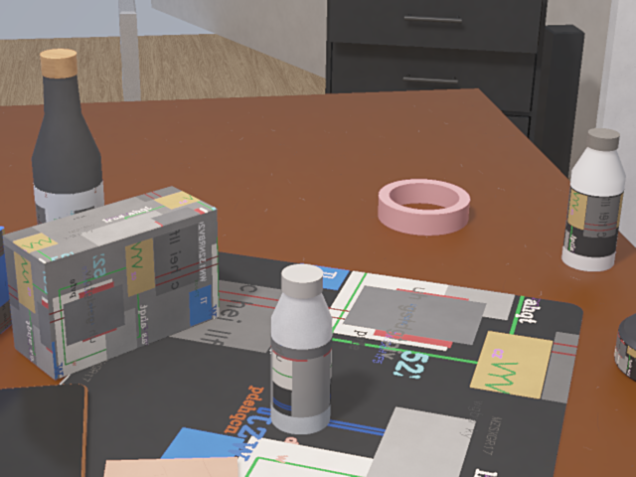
depth from camera for the bottle near (301, 353)
Report lengths in inches. Leave out the unit.
33.1

Please tell me the depth of the box near (111, 279) as seen from the camera. Report lengths in inches. Leave out the unit.
36.9

What is the distance between the camera and the surface at (120, 236), in inches? Leave out the unit.
36.8

